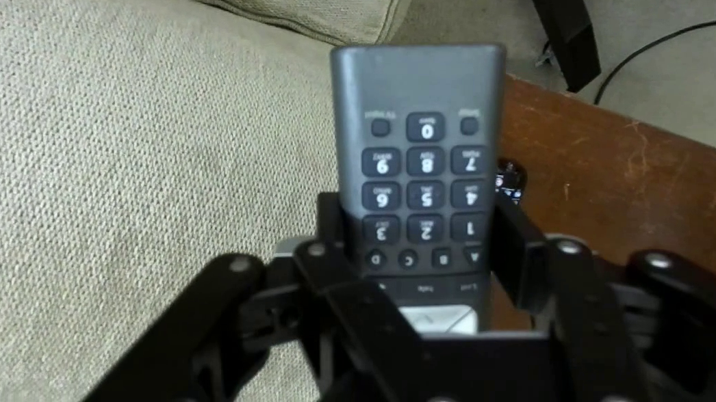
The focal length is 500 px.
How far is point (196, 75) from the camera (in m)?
0.321
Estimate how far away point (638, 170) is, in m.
0.562
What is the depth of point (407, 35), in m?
1.015
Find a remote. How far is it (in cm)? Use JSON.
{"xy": [418, 93], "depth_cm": 14.1}
